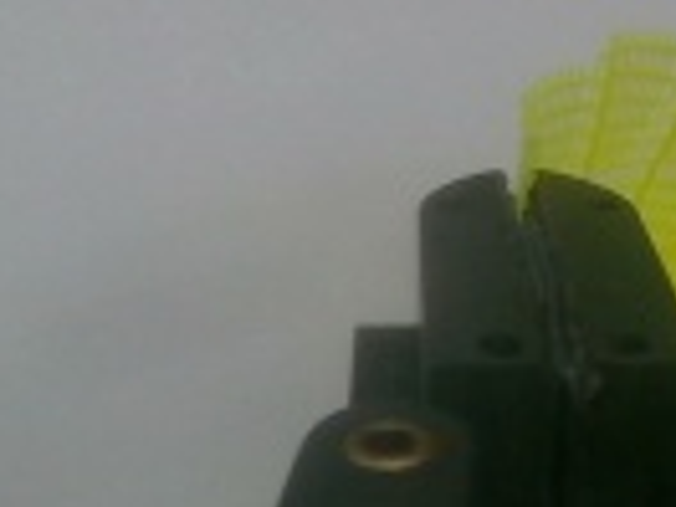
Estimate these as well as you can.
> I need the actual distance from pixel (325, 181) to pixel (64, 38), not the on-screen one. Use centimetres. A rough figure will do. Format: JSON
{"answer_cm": 7}
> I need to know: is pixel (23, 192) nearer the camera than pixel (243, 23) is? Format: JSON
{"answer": true}
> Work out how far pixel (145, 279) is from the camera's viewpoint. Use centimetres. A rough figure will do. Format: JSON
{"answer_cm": 22}
